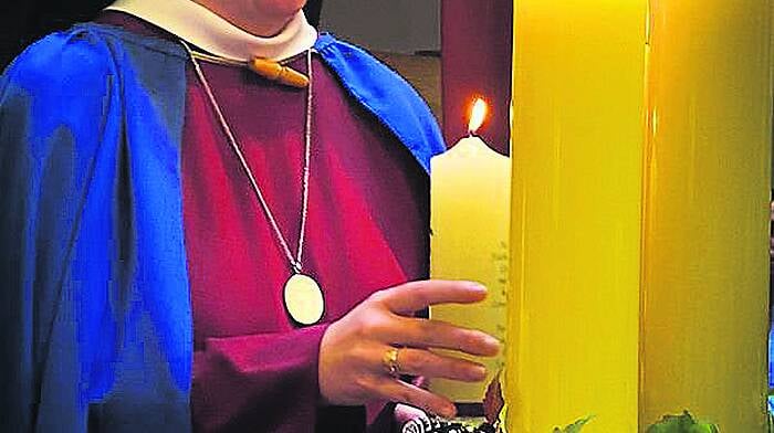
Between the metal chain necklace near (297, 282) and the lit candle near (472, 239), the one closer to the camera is the lit candle.
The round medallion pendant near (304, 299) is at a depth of 191cm.
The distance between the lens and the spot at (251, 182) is 197cm.
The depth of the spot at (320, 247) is 197cm.
